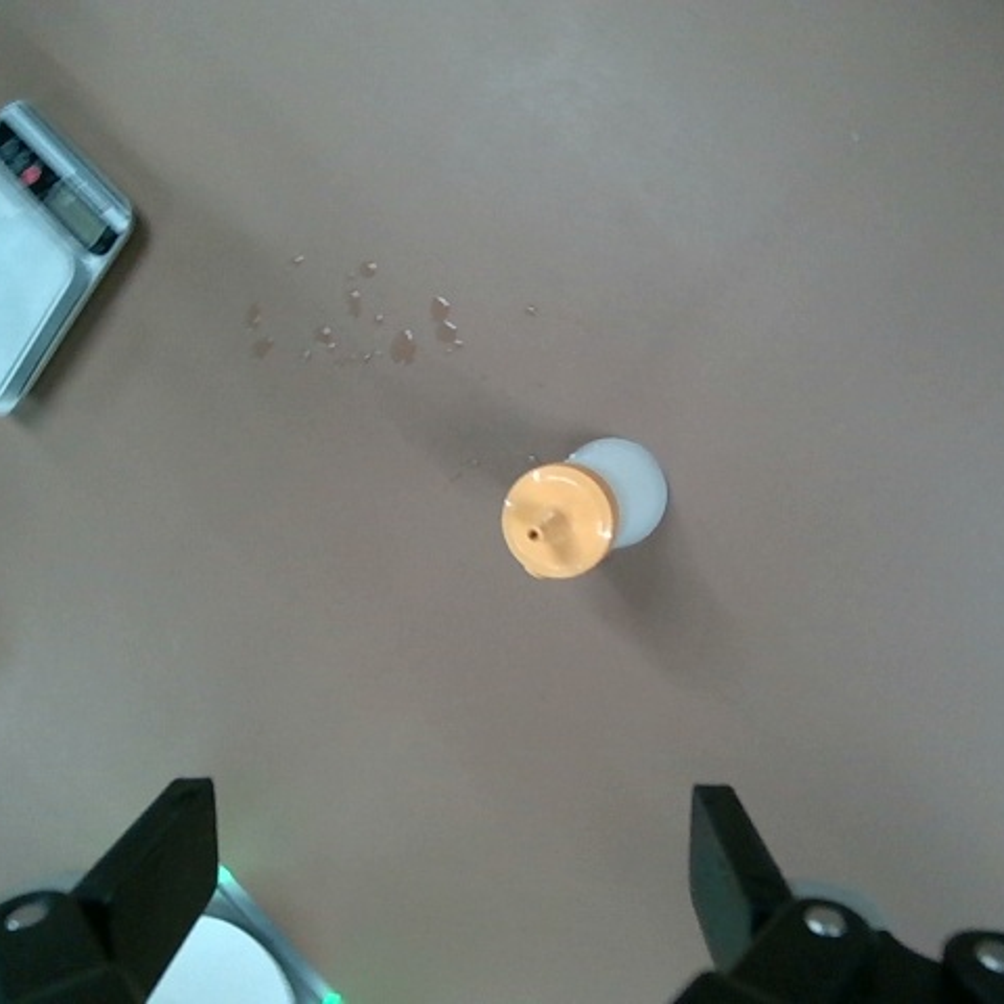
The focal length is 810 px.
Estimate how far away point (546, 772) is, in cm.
55.9
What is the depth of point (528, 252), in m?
0.528
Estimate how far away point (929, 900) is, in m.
0.496
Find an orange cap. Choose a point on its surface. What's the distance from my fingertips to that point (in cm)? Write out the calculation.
Where the fingertips would meet: pixel (460, 800), depth: about 16.4 cm
Orange cap: pixel (561, 511), depth: about 37.2 cm
Ahead = object depth - fingertip depth = 37.2 - 16.4 = 20.8 cm
Right of the fingertips: about 3.3 cm
Down from the fingertips: about -5.7 cm
Straight-line distance = sqrt(ahead^2 + right^2 + down^2) = sqrt(20.8^2 + 3.3^2 + (-5.7)^2) = 21.8 cm
